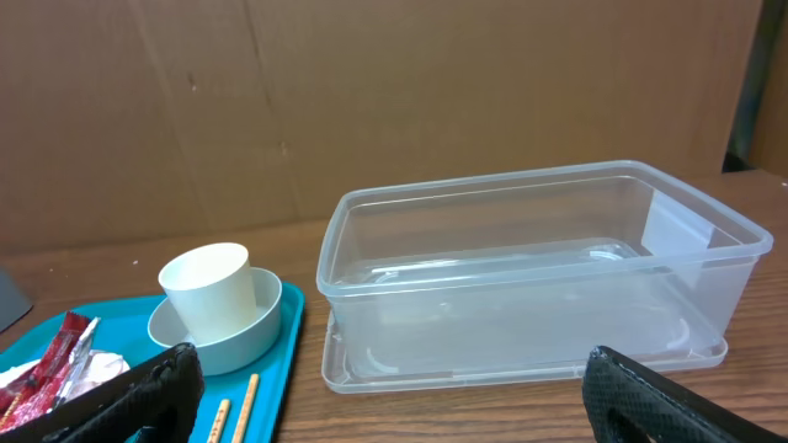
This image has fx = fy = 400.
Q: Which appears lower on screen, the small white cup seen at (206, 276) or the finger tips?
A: the finger tips
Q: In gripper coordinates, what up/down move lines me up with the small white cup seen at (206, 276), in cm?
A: 12cm down
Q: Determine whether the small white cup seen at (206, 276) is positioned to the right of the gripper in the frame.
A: nope
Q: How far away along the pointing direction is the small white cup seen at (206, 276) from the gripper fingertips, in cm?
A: 22cm
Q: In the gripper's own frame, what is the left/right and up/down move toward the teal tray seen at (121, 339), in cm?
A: 29cm left and 22cm down
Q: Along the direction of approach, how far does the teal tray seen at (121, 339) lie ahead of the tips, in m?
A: 0.26m
